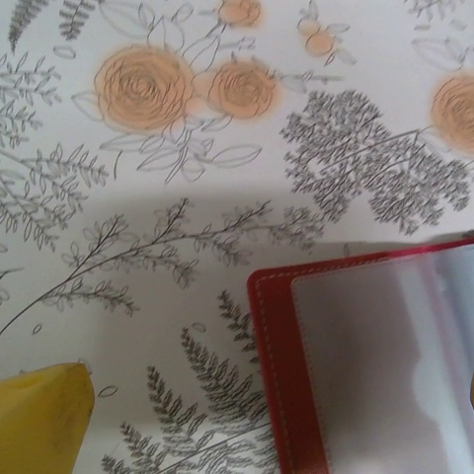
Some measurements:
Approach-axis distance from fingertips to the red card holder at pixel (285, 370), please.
around 35 mm

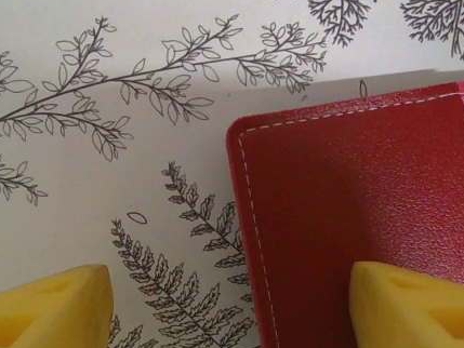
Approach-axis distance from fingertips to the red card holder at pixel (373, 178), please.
around 13 mm

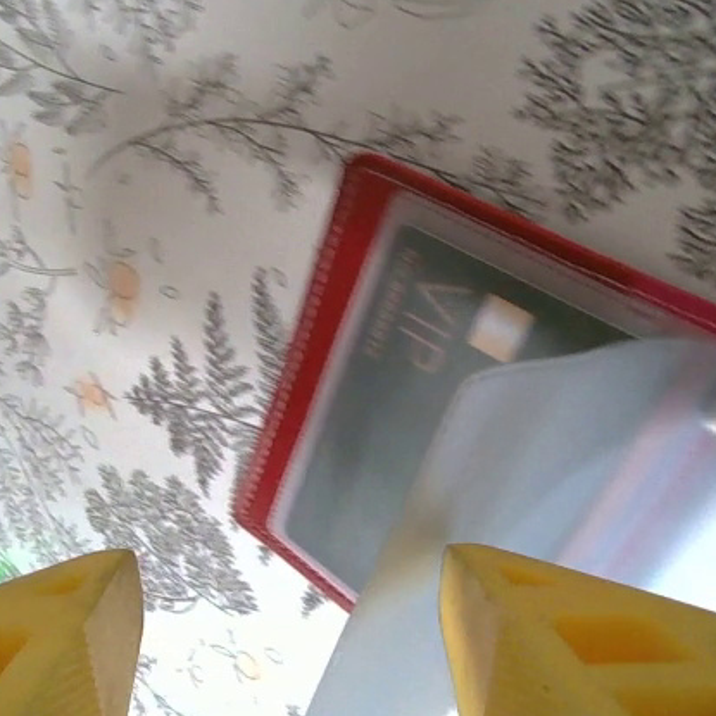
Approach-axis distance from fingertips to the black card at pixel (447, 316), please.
around 51 mm

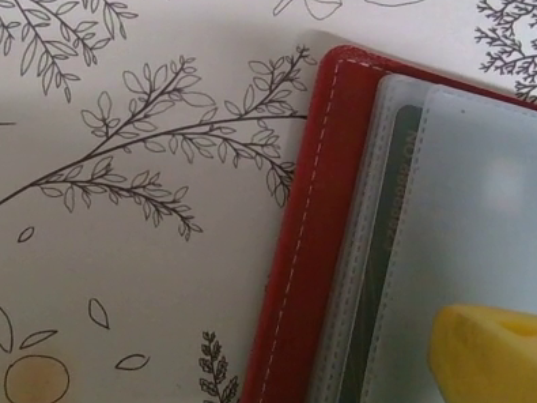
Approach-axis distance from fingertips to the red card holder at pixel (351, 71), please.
around 38 mm

